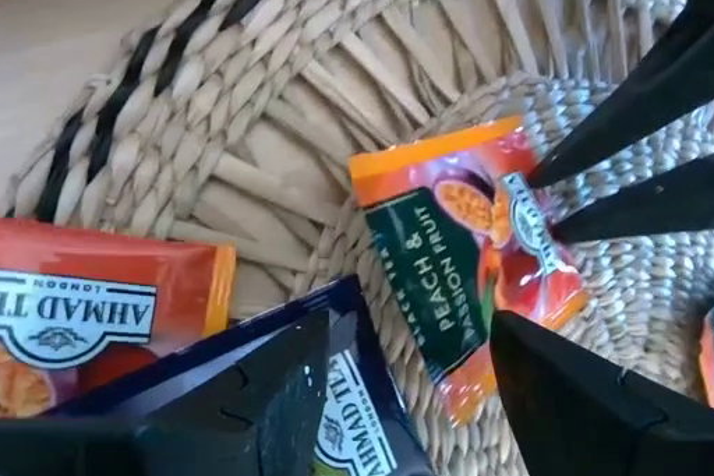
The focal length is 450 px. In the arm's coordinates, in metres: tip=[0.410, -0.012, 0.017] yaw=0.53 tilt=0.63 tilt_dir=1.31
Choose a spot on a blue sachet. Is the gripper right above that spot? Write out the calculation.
Blue sachet: at (352, 399)
Going straight down, the gripper lands at: (381, 327)
Gap right in the picture ~ -0.010 m
Gap up in the picture ~ -0.016 m
Picture right, in the arm's axes = (cos(yaw), sin(yaw)) = (cos(0.53), sin(0.53)) = (0.863, 0.506)
Picture up, in the arm's axes = (-sin(yaw), cos(yaw)) = (-0.506, 0.863)
Move = gap right * picture right + gap up * picture up = -0.010 * (0.863, 0.506) + (-0.016) * (-0.506, 0.863) = (-0.001, -0.019) m
Goal = tip + move = (0.410, -0.012) + (-0.001, -0.019) = (0.409, -0.031) m
Distance to move = sqrt((-0.001)**2 + (-0.019)**2) = 0.019 m
Lined up (within 0.02 m)? 0.019 < 0.02, so yes
